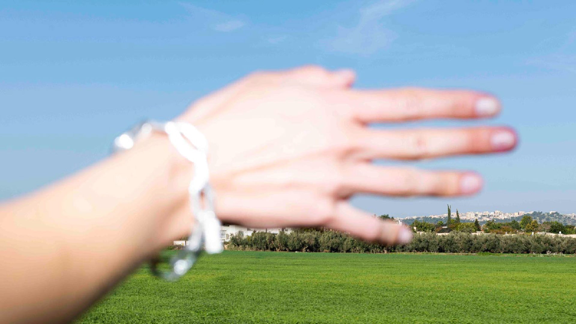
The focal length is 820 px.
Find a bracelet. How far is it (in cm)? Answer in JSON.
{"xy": [196, 191], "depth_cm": 42.4}
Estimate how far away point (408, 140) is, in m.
0.443
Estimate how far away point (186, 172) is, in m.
0.430
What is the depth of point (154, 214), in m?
0.422
